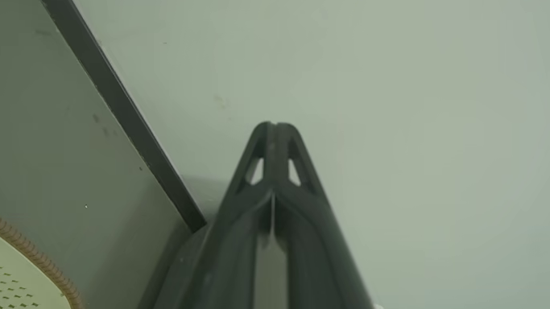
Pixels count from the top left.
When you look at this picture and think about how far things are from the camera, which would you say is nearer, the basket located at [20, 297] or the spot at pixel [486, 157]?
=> basket located at [20, 297]
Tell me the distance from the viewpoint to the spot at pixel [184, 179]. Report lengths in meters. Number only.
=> 0.797
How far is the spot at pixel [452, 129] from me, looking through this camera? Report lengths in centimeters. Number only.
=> 63.2
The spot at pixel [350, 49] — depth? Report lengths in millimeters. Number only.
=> 569
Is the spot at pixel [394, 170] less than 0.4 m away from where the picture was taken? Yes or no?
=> No
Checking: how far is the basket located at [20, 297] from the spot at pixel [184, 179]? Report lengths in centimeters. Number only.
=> 40.5
